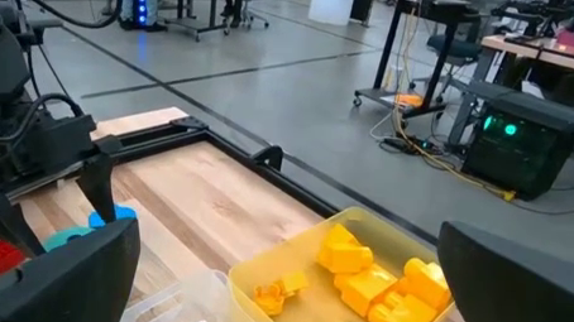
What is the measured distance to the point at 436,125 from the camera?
3597 mm

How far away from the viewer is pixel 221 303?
0.496 m

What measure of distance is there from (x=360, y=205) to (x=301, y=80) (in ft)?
6.909

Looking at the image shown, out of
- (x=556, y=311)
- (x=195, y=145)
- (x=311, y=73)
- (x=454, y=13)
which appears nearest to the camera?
(x=556, y=311)

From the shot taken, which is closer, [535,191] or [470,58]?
[535,191]

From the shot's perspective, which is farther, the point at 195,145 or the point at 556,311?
the point at 195,145

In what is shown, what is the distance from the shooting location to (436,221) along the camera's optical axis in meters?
2.363

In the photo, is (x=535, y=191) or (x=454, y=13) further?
(x=454, y=13)

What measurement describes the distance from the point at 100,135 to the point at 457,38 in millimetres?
3634

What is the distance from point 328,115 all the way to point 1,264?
3139mm

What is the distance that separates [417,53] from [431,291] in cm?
419.2

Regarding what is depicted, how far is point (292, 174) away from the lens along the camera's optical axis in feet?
8.320

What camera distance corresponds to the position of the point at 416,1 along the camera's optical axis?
3219 millimetres

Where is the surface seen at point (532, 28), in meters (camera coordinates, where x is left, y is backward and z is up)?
(-1.727, -3.047, 0.937)

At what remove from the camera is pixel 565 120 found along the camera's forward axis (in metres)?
2.594

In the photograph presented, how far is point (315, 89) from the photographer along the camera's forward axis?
13.158 feet

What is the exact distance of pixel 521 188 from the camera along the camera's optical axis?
2.738 meters

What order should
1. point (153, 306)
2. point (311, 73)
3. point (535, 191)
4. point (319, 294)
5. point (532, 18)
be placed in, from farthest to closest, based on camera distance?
point (311, 73) > point (532, 18) > point (535, 191) > point (319, 294) > point (153, 306)

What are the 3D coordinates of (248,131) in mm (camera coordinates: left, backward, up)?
(287, -2985, 210)

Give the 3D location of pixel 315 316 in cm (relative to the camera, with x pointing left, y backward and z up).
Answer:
(-3.4, -50.8, -19.2)

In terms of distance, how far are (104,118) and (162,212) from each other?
249.2 centimetres

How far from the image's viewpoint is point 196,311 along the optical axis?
18.87 inches

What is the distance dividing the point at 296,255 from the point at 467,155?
2.695 meters
